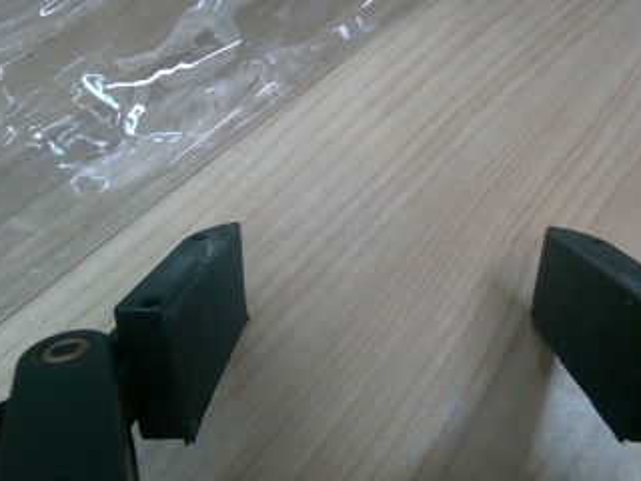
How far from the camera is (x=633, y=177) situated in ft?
0.393

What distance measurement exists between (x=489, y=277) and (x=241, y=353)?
6.4cm

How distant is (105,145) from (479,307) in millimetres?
116

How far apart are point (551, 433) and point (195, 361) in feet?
0.252

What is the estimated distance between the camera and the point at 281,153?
12.9 centimetres

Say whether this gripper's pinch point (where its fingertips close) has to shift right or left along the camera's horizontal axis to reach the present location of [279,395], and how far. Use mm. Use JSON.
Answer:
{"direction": "left", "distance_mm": 27}

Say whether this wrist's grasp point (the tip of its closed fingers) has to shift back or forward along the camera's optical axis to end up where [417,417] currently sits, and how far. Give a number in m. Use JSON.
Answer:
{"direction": "back", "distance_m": 0.018}

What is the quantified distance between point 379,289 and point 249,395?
39mm

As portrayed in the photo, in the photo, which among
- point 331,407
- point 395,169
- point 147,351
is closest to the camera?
point 147,351

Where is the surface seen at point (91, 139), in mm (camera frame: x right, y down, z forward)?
(-69, -30, 135)

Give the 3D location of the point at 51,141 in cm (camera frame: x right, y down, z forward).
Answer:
(-8.0, -3.0, 13.6)

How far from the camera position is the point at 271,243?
0.381 feet

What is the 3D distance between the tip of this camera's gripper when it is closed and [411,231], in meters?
0.012

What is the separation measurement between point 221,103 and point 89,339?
94mm

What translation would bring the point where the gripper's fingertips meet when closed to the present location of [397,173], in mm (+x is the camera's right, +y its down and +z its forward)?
(5, -27, 12)

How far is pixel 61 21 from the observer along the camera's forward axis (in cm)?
16.1

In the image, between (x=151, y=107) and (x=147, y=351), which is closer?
(x=147, y=351)

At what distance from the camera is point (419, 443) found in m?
0.092

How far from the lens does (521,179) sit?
12.1cm

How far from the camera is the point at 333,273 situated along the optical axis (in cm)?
11.1

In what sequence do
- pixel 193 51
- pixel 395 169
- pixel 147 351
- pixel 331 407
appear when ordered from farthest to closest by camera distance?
1. pixel 193 51
2. pixel 395 169
3. pixel 331 407
4. pixel 147 351

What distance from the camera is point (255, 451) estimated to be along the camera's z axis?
0.307ft

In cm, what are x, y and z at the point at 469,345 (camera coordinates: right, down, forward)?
(3.6, 2.5, 10.1)

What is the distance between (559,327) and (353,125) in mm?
82

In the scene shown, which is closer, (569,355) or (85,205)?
(569,355)

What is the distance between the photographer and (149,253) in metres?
0.117

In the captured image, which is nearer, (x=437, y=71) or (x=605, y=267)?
(x=605, y=267)
